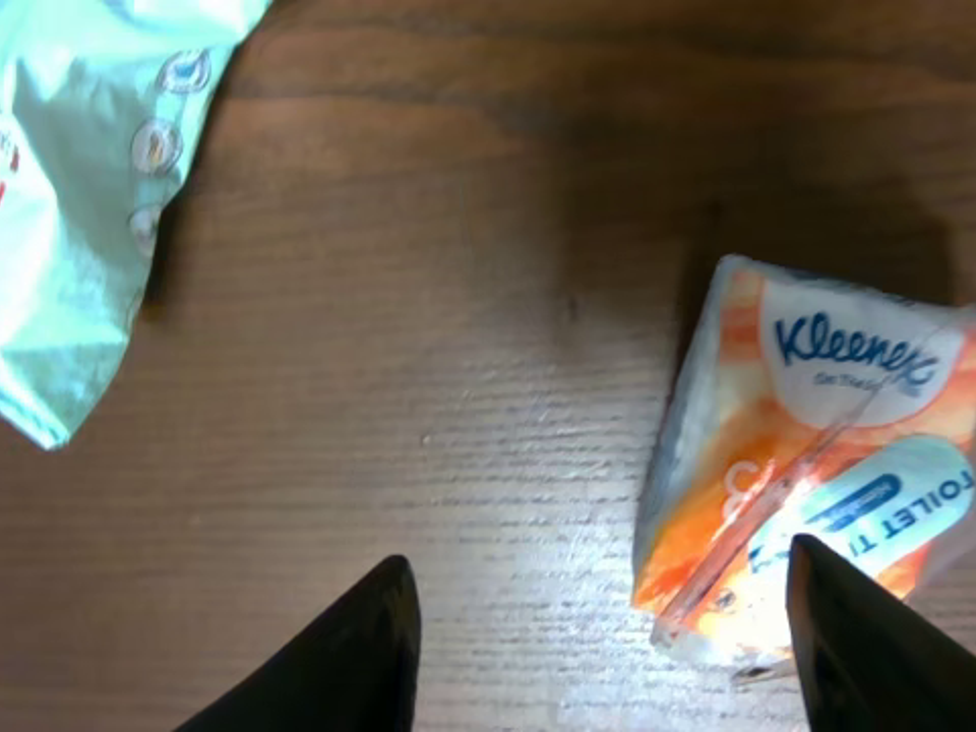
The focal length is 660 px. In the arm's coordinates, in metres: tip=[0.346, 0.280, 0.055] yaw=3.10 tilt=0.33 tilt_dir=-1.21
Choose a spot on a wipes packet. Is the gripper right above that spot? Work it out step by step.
Wipes packet: pixel (41, 184)
Going straight down, the gripper lands at: (620, 475)
Error right in the image ~ -0.101 m
Error up in the image ~ 0.063 m
Image right, in the arm's axes = (cos(yaw), sin(yaw)) = (cos(3.10), sin(3.10)) = (-0.999, 0.042)
Image up, in the arm's axes = (-sin(yaw), cos(yaw)) = (-0.042, -0.999)
Move = error right * image right + error up * image up = -0.101 * (-0.999, 0.042) + 0.063 * (-0.042, -0.999) = (0.098, -0.067) m
Target = tip + move = (0.346, 0.280) + (0.098, -0.067) = (0.444, 0.213) m
Distance to move = sqrt(0.098**2 + (-0.067)**2) = 0.119 m
Lined up (within 0.02 m)? 0.119 >= 0.02, so no
